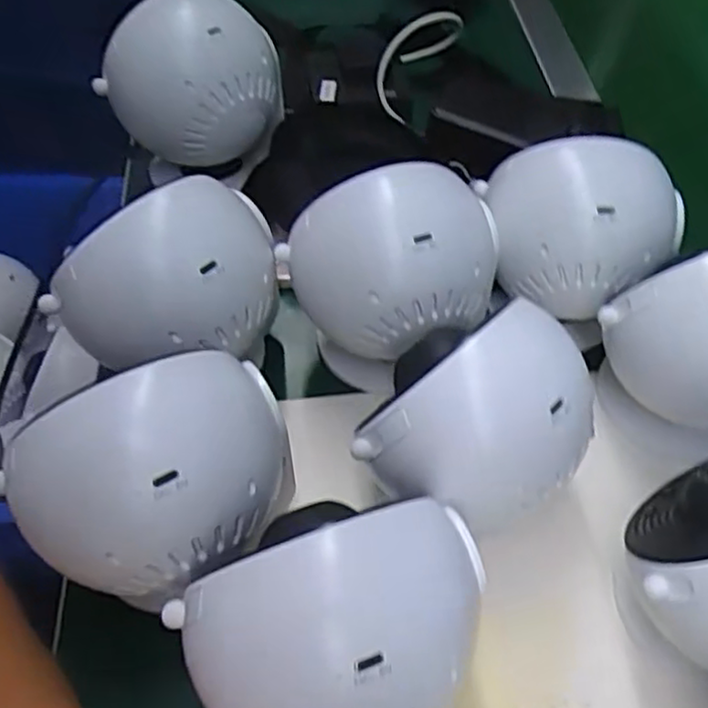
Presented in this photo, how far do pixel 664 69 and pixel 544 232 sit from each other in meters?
1.477

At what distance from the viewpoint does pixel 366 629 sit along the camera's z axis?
238mm

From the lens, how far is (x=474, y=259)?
0.350 metres

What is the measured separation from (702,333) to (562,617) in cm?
14.8

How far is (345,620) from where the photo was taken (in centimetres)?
23.6

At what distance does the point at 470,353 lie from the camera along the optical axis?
0.283 meters

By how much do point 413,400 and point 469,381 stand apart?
0.024 metres

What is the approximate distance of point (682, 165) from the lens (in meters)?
1.697

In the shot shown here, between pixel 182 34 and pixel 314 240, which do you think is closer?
pixel 314 240

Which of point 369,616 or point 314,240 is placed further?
point 314,240

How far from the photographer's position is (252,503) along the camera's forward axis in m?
0.284

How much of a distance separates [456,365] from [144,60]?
29.9 cm

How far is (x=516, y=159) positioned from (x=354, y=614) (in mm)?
260

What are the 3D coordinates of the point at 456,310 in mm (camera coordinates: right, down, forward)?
(51, -22, 356)

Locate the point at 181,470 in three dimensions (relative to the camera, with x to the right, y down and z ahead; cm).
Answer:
(-6.3, 4.3, 26.5)

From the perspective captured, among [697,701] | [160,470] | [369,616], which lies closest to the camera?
[369,616]

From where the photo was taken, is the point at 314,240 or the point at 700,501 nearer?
the point at 700,501

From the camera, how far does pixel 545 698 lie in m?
0.315

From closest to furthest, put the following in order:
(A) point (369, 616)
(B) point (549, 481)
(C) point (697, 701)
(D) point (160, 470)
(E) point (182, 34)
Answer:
(A) point (369, 616), (D) point (160, 470), (B) point (549, 481), (C) point (697, 701), (E) point (182, 34)

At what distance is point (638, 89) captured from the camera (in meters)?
1.611

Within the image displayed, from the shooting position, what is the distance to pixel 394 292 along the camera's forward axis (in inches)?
13.41

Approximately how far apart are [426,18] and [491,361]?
35.4 cm

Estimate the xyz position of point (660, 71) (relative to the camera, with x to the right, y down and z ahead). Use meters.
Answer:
(0.693, -0.637, 1.583)
